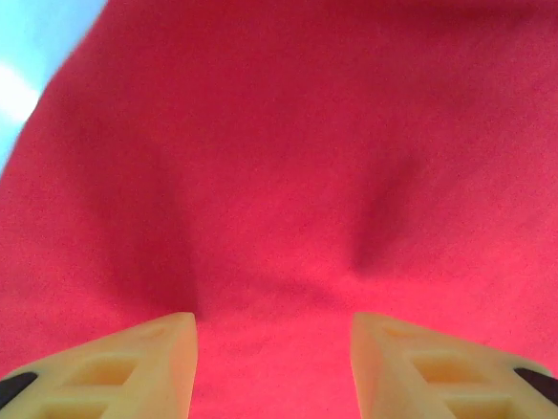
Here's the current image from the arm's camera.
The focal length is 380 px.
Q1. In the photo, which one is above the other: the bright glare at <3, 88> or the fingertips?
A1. In the photo, the bright glare at <3, 88> is above the fingertips.

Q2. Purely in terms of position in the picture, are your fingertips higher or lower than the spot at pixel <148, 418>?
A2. In the picture, the fingertips appear higher than the spot at pixel <148, 418>.

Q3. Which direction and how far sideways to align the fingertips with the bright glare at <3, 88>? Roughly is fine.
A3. Best guess: 2 inches left.

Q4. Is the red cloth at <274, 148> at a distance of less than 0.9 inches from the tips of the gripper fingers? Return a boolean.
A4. False

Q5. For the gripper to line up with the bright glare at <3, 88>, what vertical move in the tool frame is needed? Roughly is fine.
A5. Move 2 inches up.

